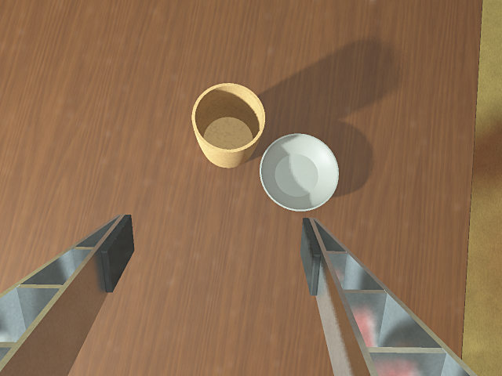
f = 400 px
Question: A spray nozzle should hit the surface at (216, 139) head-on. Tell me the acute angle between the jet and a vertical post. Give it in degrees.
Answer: 0°

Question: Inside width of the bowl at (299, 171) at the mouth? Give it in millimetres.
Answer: 82 mm

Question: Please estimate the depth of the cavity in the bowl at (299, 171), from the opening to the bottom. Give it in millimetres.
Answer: 17 mm

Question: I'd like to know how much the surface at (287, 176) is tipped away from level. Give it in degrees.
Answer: 0°

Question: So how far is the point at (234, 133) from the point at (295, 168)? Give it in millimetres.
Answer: 78 mm

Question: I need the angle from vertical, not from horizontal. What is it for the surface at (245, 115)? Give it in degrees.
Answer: 4°

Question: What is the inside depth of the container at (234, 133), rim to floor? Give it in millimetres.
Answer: 71 mm

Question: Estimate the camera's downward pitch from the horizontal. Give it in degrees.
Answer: 78°

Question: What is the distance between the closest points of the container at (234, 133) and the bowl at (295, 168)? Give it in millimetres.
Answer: 11 mm

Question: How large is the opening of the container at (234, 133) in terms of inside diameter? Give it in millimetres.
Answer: 63 mm

